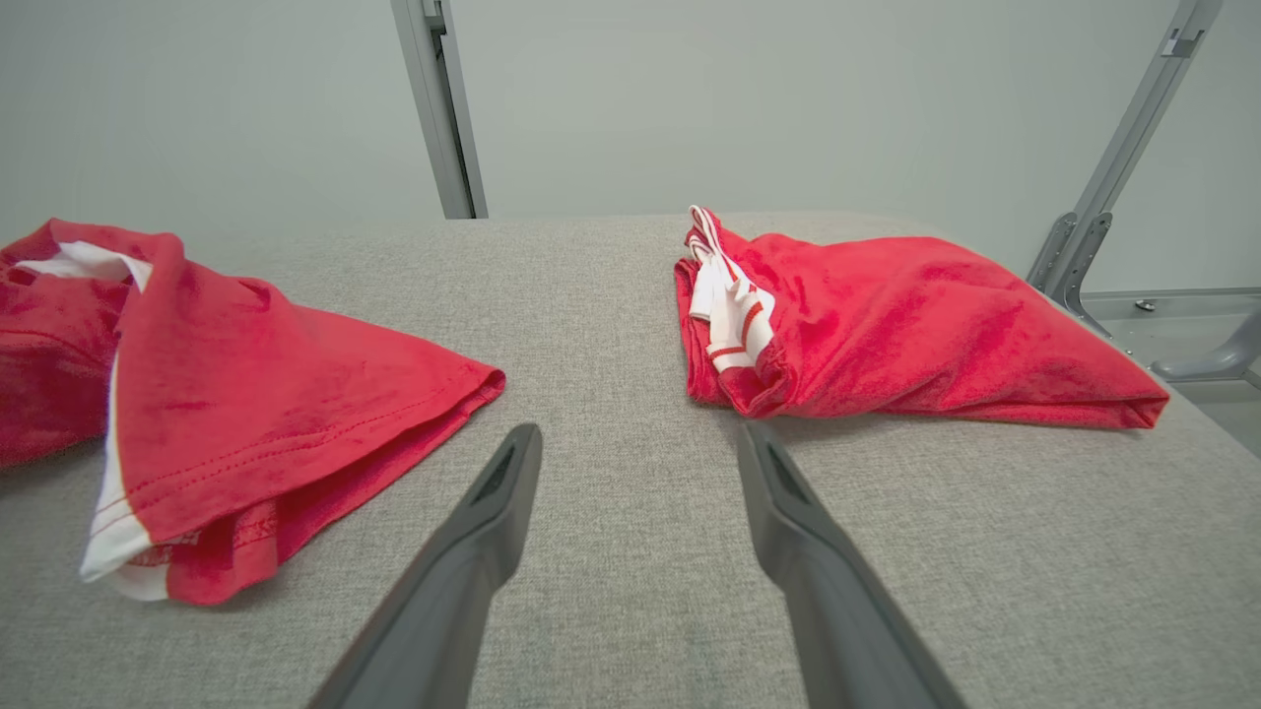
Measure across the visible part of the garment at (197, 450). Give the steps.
Physical size ≈ 12.4 cm
Edges: (137, 598), (267, 283)
Apparent size = √((267 − 137)² + (598 − 283)²) = 341 px
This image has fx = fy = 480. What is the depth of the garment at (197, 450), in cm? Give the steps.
Depth = focal length × physical size / apparent size = 480 × 12.4 / 341 = 17.5 cm
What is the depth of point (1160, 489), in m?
0.19
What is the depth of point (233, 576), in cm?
14.2
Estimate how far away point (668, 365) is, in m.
0.23
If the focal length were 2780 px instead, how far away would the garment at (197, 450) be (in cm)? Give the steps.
Depth = focal length × physical size / apparent size = 2780 × 12.4 / 341 = 101.1 cm
